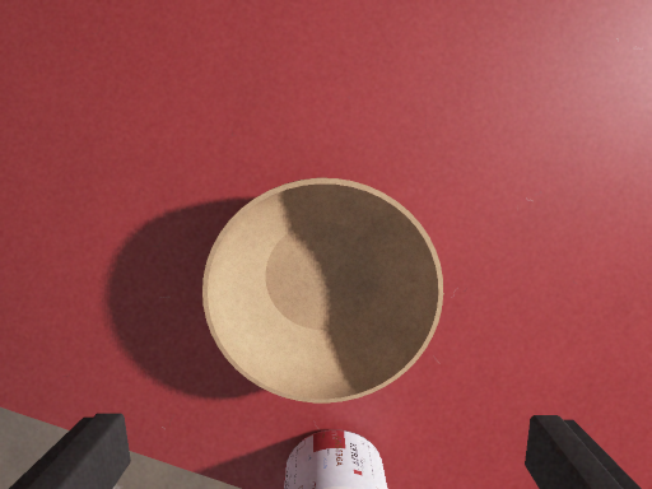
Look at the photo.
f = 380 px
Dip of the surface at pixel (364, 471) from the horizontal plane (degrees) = 90
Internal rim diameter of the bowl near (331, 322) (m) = 0.13
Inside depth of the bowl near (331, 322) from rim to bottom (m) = 0.04
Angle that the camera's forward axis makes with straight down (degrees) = 15
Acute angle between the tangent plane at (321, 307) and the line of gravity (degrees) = 90
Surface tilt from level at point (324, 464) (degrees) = 90
